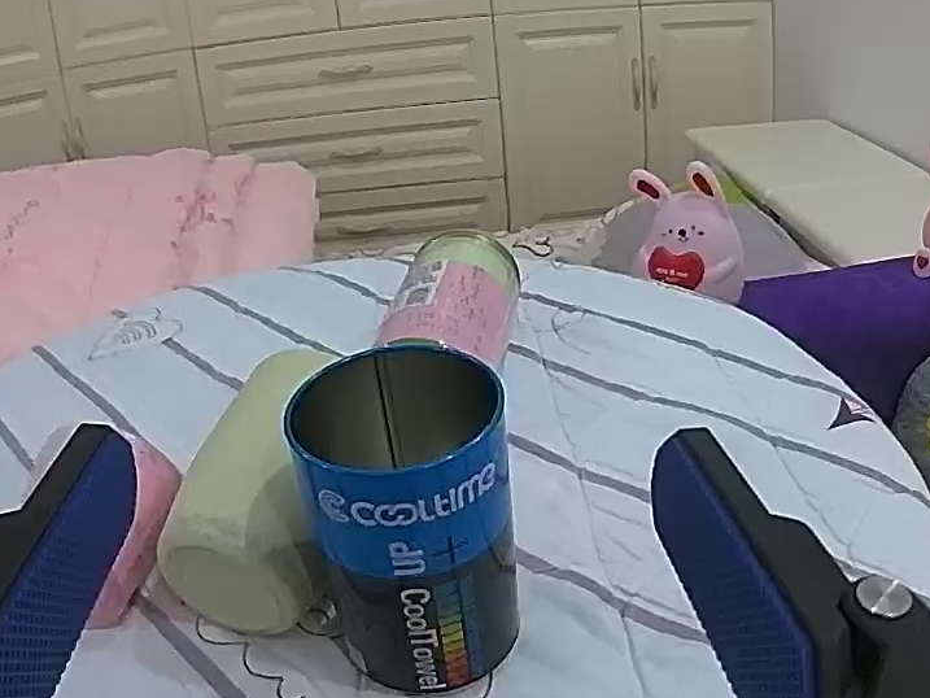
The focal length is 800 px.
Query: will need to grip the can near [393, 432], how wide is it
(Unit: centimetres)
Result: 6.0 centimetres.
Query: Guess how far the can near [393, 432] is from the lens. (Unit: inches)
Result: 10.5 inches.
